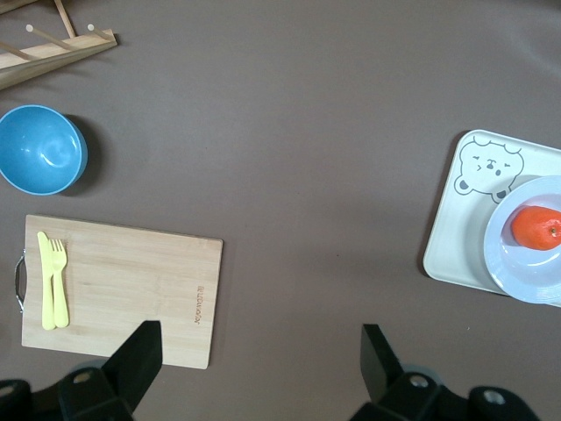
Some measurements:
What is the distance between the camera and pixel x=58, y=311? 0.583 m.
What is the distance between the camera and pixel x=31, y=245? 0.571 m.
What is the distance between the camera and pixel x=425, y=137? 0.578 m.
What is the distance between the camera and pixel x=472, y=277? 0.609 m.
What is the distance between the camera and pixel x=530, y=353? 0.634 m.
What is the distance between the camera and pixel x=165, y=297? 0.588 m.
